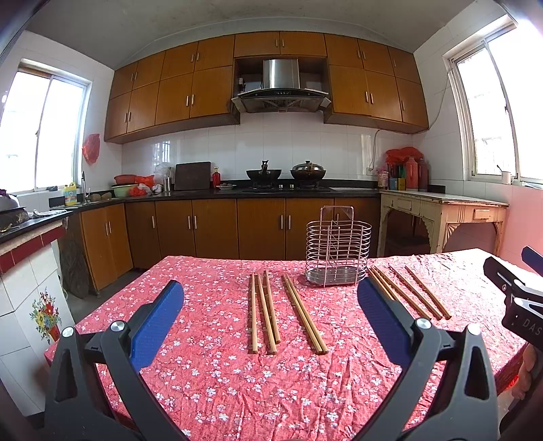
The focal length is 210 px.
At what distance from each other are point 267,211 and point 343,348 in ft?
4.602

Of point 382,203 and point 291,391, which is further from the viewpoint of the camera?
point 382,203

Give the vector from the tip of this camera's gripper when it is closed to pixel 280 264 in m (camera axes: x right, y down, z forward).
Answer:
(0.026, 0.087, 0.445)

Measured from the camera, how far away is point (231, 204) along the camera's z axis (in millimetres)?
1618

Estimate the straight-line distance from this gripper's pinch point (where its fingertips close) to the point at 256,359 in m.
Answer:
0.185

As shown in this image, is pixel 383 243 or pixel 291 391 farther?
pixel 383 243

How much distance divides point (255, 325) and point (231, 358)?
0.258ft

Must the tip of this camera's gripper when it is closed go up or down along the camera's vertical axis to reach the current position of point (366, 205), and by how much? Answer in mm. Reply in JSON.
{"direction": "up", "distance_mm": 160}

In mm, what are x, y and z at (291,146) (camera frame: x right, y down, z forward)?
(209, -761, 2064)

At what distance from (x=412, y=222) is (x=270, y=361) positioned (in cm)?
182.5

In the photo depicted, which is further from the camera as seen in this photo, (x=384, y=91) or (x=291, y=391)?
(x=384, y=91)

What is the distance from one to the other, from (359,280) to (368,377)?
0.925 feet

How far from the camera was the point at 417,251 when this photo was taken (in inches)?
45.65

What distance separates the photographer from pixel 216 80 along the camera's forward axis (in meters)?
1.611

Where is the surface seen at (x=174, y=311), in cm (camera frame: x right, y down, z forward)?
(-5.2, 4.9, 9.6)

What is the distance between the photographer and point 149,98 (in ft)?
5.441

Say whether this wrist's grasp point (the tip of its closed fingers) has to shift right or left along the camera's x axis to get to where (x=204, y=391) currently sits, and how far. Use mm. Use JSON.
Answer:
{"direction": "left", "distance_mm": 77}

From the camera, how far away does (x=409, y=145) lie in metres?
1.982

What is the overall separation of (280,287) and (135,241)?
6.105 ft

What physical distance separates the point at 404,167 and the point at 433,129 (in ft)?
1.889

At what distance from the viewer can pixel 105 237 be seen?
1.382 m

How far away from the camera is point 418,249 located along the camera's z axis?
1.157m

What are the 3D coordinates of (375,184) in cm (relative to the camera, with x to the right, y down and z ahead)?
(114.5, -39.8, 208.4)

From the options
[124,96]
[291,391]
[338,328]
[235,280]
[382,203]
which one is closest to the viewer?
[291,391]

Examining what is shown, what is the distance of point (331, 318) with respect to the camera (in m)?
0.324

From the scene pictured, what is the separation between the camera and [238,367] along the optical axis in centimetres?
21.9

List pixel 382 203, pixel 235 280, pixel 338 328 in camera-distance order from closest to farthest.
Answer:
pixel 338 328 → pixel 235 280 → pixel 382 203
